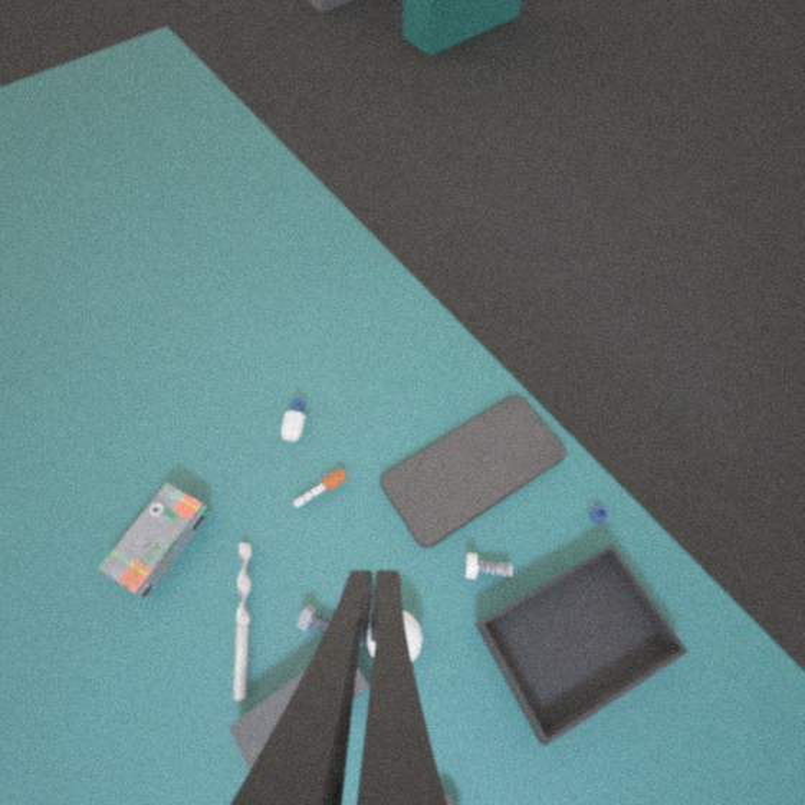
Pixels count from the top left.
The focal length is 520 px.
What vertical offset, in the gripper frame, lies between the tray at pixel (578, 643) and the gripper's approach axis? Down 164 mm
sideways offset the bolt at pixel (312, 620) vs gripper Left 61 mm
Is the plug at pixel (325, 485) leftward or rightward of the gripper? Left
